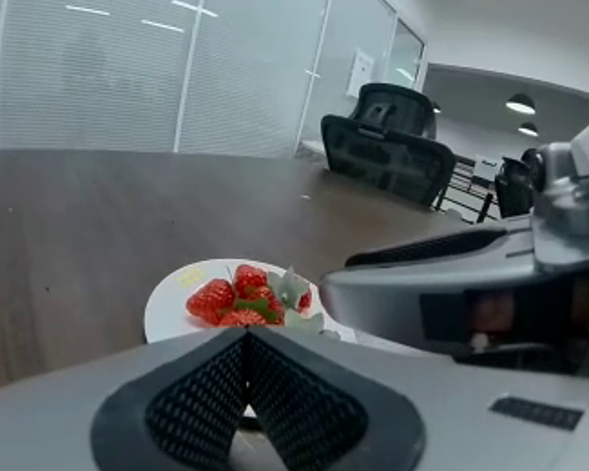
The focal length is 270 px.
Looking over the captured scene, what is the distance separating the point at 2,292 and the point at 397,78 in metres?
3.53

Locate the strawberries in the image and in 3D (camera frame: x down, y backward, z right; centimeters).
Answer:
(243, 285), at (3.9, -20.9, -3.8)

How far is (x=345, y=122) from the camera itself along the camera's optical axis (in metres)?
0.94

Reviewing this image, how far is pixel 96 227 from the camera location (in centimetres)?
25.6

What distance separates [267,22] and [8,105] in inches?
67.88

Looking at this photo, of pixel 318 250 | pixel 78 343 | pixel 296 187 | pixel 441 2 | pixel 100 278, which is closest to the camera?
pixel 78 343

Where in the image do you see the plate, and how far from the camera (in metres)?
(176,303), 0.193 metres

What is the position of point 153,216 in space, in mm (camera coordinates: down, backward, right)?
(-20, -319, -179)

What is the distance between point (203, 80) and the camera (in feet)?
4.85

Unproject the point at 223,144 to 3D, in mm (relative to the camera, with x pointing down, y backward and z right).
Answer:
(-642, -1797, -489)

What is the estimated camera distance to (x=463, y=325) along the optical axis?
3.92 inches

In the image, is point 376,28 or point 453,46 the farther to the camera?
point 453,46

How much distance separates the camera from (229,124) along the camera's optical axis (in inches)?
68.81

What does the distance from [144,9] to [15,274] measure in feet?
5.45

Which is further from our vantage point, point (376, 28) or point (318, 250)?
point (376, 28)

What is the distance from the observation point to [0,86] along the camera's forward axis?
756mm

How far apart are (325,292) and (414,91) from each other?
0.91 metres

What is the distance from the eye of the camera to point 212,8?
1264mm

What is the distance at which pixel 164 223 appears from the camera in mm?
312
